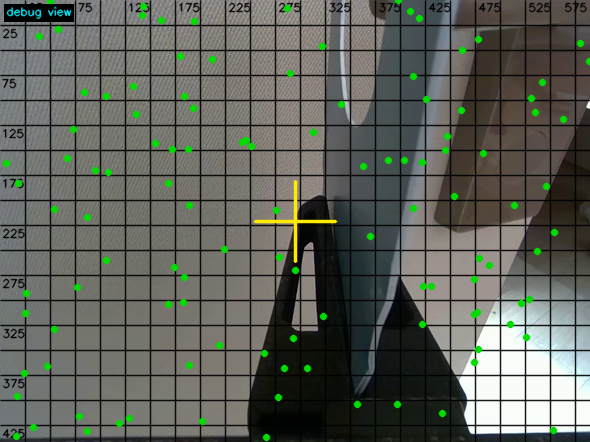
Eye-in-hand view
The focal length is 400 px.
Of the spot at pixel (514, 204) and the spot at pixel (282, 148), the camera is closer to the spot at pixel (282, 148).
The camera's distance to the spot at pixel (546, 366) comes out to 1132 mm.
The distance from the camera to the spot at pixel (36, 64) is 134 mm.
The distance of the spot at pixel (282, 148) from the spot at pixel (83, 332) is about 143 mm.
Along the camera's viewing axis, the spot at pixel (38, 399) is 225 mm out.
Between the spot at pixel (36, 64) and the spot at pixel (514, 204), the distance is 270 mm.
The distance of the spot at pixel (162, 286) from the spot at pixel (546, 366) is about 1280 mm.
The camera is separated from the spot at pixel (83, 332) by 208 mm.
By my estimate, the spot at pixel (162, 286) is 210 mm from the camera.
